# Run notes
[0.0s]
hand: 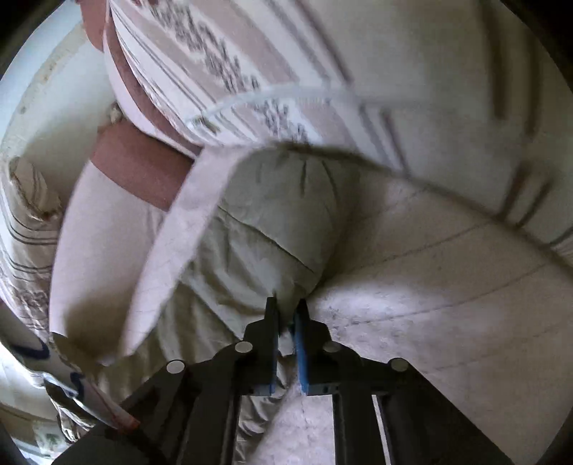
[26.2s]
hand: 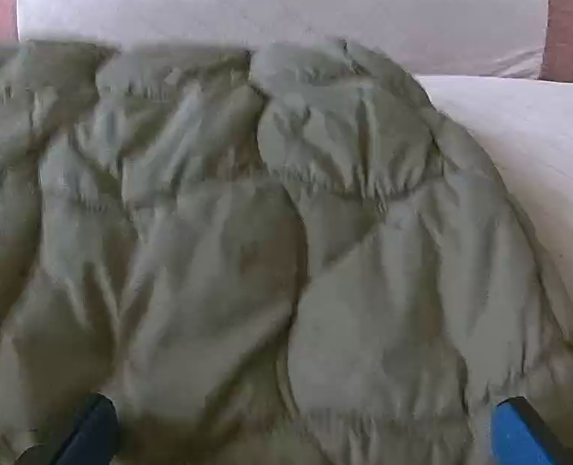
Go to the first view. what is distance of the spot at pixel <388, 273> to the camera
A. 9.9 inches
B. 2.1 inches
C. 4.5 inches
C
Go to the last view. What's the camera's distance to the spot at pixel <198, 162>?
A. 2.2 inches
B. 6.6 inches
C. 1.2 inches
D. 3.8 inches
B
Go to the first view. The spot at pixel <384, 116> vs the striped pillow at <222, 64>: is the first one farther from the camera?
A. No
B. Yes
A
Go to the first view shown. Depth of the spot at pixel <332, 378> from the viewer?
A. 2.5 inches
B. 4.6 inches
A
